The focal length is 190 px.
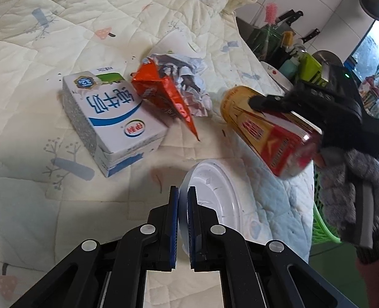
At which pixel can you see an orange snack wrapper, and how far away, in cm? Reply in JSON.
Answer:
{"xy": [163, 93], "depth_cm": 14.8}

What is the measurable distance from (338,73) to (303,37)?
81.0cm

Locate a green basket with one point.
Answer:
(323,222)

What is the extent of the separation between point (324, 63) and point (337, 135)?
1.929 ft

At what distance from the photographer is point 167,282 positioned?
0.129 metres

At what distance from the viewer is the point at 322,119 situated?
0.508 ft

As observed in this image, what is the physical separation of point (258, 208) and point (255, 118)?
0.361 feet

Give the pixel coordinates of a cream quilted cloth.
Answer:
(27,37)

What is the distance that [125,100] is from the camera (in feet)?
0.542

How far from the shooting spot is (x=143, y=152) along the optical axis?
176mm

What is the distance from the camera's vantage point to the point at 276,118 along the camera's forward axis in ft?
0.611

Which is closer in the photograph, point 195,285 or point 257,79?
point 195,285

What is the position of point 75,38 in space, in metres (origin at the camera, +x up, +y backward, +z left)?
(0.164, -0.198, 0.163)

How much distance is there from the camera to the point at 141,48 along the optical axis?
0.281 meters

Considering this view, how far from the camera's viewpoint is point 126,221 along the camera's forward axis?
0.481 feet

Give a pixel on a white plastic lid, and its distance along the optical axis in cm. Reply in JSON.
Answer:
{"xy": [212, 191], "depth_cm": 16.7}

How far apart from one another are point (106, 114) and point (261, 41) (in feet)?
2.607

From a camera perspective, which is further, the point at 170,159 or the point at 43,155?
the point at 170,159

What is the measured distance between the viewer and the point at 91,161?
15.9 cm

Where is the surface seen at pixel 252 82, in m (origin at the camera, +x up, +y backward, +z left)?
(0.179, -0.442, -0.163)

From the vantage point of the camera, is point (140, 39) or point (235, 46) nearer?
point (140, 39)
